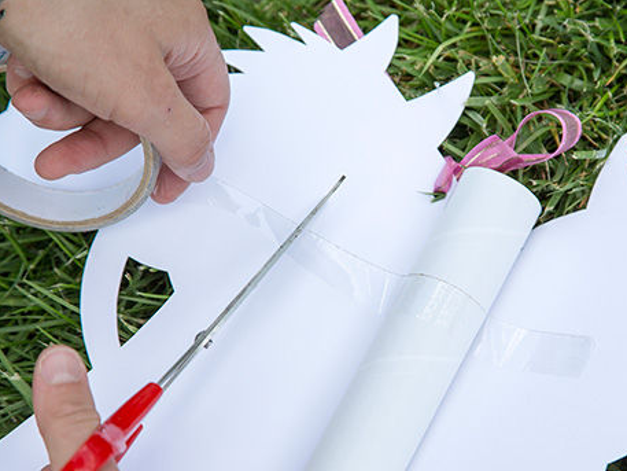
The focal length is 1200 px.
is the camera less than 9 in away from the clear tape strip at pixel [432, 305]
No

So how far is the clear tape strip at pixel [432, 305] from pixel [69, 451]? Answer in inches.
6.3 in

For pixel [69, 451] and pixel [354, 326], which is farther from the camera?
Pixel [354, 326]

